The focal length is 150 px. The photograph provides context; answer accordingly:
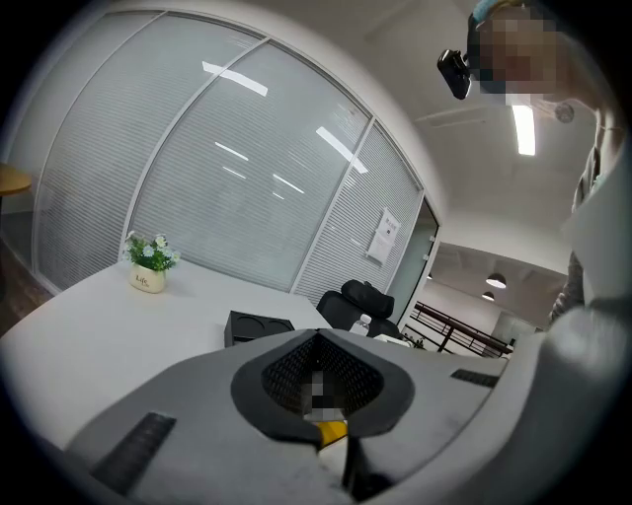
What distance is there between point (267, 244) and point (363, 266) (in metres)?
0.917

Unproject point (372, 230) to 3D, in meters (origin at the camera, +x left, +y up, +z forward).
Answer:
(-0.517, 0.213, 1.345)

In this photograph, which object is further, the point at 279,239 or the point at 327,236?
the point at 327,236

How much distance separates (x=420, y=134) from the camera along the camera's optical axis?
4.792ft

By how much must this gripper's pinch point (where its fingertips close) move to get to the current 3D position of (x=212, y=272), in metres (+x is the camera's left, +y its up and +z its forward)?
(0.597, -0.058, 0.626)

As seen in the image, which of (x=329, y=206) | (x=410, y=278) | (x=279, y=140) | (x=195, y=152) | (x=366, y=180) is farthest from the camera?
(x=410, y=278)

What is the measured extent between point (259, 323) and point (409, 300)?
251.8 cm

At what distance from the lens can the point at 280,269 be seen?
100.1cm

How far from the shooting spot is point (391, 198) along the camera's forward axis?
1.392 meters

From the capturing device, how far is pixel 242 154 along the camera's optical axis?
0.730m

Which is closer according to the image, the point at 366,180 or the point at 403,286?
the point at 366,180

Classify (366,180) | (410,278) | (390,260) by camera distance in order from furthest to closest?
(410,278)
(390,260)
(366,180)

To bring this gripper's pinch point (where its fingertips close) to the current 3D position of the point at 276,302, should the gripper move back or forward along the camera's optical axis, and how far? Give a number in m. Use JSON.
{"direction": "forward", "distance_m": 0.679}

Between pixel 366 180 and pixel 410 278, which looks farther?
pixel 410 278

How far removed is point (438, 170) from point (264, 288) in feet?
9.526

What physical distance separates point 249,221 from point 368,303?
3.000ft

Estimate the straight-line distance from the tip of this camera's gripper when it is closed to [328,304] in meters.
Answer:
0.932

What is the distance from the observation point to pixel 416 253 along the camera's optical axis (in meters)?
2.310

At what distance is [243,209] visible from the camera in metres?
0.811

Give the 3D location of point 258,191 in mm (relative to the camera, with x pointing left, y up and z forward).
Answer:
(358, 370, 828)

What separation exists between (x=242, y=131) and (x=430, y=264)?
9.634 ft

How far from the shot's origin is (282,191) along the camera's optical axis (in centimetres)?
89.8

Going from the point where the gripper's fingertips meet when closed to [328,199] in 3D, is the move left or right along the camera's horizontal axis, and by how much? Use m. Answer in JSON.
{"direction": "right", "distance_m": 0.070}

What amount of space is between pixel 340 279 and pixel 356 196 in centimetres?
72.0

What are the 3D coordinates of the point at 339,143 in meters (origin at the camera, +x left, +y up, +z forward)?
(-0.166, 0.849, 0.997)

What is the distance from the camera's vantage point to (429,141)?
1579mm

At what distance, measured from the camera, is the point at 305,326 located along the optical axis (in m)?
0.650
